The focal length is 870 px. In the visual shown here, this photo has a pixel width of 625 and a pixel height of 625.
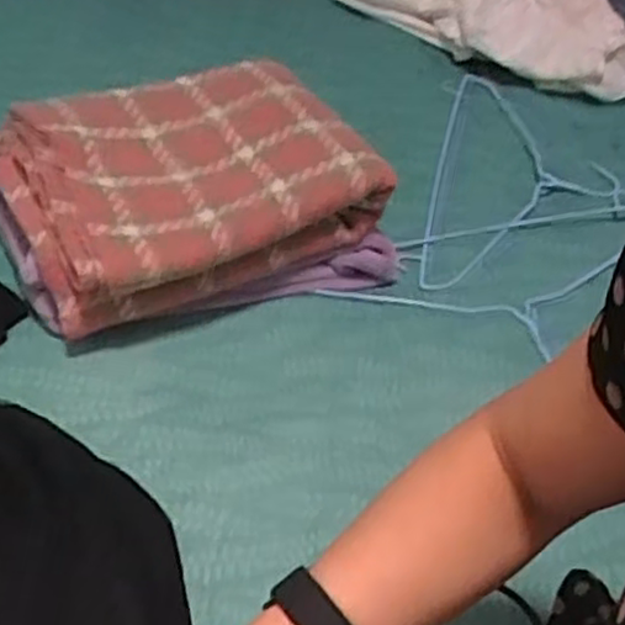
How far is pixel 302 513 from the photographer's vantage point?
0.66m

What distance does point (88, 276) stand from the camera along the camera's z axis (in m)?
0.71

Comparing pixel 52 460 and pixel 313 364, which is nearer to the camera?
pixel 52 460

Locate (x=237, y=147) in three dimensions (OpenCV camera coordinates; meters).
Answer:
(-0.072, -0.158, 0.835)

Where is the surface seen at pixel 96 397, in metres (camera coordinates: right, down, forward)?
(-0.180, 0.071, 0.736)

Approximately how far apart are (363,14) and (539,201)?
1.655 feet

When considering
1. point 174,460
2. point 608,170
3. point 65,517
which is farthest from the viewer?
point 608,170

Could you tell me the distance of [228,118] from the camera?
85.8cm

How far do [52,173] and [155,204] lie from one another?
0.09 m

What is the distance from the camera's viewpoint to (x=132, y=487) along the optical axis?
665 mm

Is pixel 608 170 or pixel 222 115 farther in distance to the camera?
pixel 608 170

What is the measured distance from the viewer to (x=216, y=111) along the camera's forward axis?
0.86m

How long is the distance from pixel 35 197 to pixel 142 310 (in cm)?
13.7

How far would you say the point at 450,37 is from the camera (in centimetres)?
124.1

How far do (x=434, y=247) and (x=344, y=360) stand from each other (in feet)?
0.63

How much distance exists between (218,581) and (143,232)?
0.30 metres

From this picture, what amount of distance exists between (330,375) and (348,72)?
0.62 meters

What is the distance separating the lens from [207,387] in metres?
0.76

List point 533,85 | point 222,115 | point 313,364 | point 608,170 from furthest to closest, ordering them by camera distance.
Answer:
1. point 533,85
2. point 608,170
3. point 222,115
4. point 313,364

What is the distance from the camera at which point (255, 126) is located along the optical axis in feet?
2.76

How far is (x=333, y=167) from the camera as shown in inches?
31.40

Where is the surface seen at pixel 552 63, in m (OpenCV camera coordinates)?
(0.332, -0.344, 1.195)
